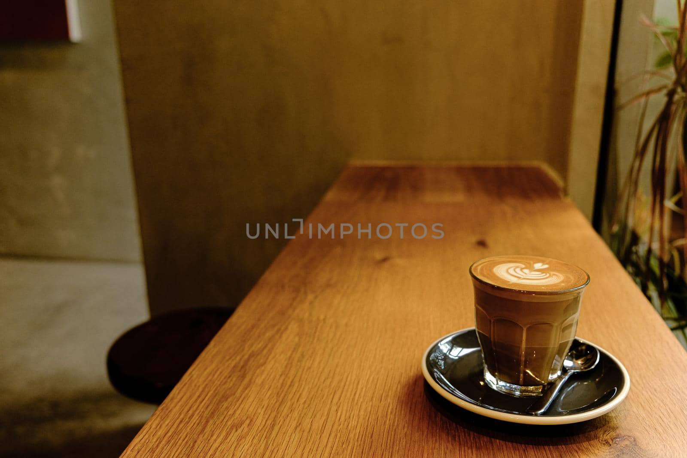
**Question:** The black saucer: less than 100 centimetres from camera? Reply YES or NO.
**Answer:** YES

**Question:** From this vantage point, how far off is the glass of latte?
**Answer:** Looks like 52.2 centimetres.

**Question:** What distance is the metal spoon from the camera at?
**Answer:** Its depth is about 56.0 centimetres.

